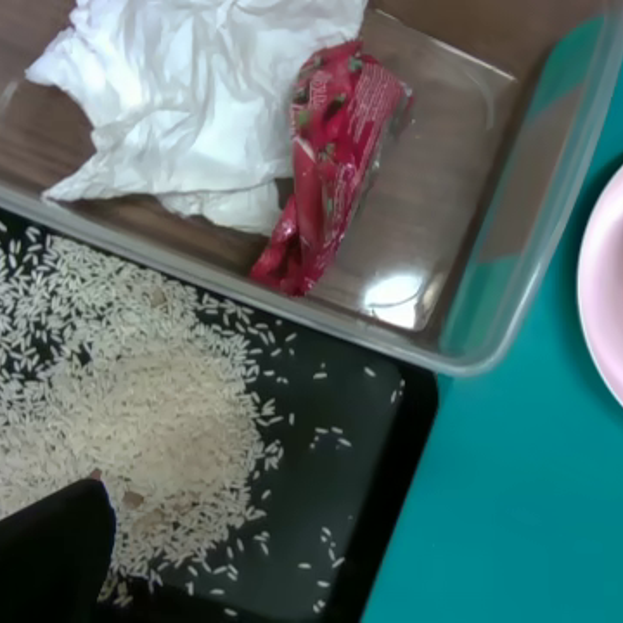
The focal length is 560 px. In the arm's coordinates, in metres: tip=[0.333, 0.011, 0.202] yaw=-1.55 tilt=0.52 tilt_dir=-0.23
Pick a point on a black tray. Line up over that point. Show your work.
Black tray: pixel (326, 485)
Where the gripper would land: (328, 392)
Error right in the image ~ -0.001 m
Error up in the image ~ -0.049 m
Image right, in the arm's axes = (cos(yaw), sin(yaw)) = (cos(-1.55), sin(-1.55)) = (0.021, -1.000)
Image up, in the arm's axes = (-sin(yaw), cos(yaw)) = (1.000, 0.021)
Move = error right * image right + error up * image up = -0.001 * (0.021, -1.000) + (-0.049) * (1.000, 0.021) = (-0.049, 0.000) m
New position = tip + move = (0.333, 0.011) + (-0.049, 0.000) = (0.284, 0.011) m
Length of the move = sqrt((-0.049)**2 + 0.000**2) = 0.049 m
Lined up already (within 0.02 m)? 0.049 >= 0.02, so no
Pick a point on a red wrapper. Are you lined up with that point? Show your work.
Red wrapper: pixel (350, 106)
Where the gripper would land: (328, 392)
Error right in the image ~ 0.007 m
Error up in the image ~ 0.137 m
Image right, in the arm's axes = (cos(yaw), sin(yaw)) = (cos(-1.55), sin(-1.55)) = (0.021, -1.000)
Image up, in the arm's axes = (-sin(yaw), cos(yaw)) = (1.000, 0.021)
Move = error right * image right + error up * image up = 0.007 * (0.021, -1.000) + 0.137 * (1.000, 0.021) = (0.137, -0.004) m
New position = tip + move = (0.333, 0.011) + (0.137, -0.004) = (0.470, 0.007) m
Length of the move = sqrt(0.137**2 + (-0.004)**2) = 0.137 m
Lined up (within 0.02 m)? 0.137 >= 0.02, so no
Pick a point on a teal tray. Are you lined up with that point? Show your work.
Teal tray: pixel (545, 475)
Where the gripper would land: (328, 392)
Error right in the image ~ 0.121 m
Error up in the image ~ -0.047 m
Image right, in the arm's axes = (cos(yaw), sin(yaw)) = (cos(-1.55), sin(-1.55)) = (0.021, -1.000)
Image up, in the arm's axes = (-sin(yaw), cos(yaw)) = (1.000, 0.021)
Move = error right * image right + error up * image up = 0.121 * (0.021, -1.000) + (-0.047) * (1.000, 0.021) = (-0.044, -0.122) m
New position = tip + move = (0.333, 0.011) + (-0.044, -0.122) = (0.289, -0.111) m
Length of the move = sqrt((-0.044)**2 + (-0.122)**2) = 0.130 m
Lined up (within 0.02 m)? 0.130 >= 0.02, so no
